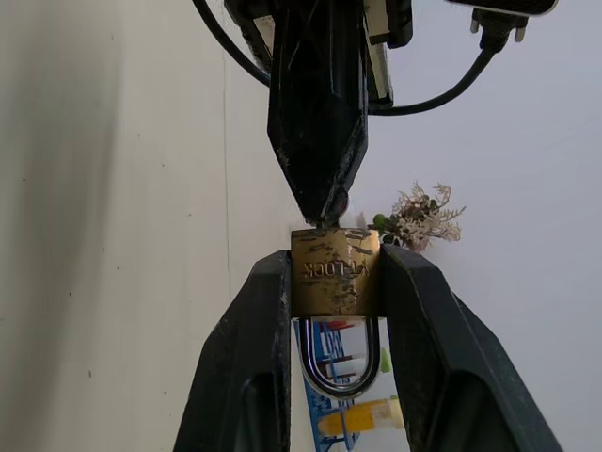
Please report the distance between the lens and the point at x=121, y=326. 19.6 cm
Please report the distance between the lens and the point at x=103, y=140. 21.8 cm
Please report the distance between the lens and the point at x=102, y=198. 20.5 cm
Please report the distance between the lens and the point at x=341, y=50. 9.8 cm
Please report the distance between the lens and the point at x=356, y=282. 9.1 cm
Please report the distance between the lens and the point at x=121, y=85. 25.0 cm
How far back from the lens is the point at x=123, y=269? 20.8 cm
